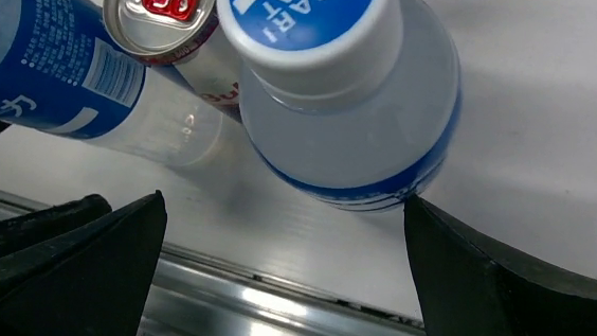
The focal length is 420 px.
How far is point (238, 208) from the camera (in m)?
0.281
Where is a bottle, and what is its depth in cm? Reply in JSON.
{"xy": [36, 62], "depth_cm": 14.9}
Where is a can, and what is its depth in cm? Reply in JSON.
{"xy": [160, 17], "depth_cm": 16.2}
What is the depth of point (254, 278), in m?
0.271
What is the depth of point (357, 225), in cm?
25.9
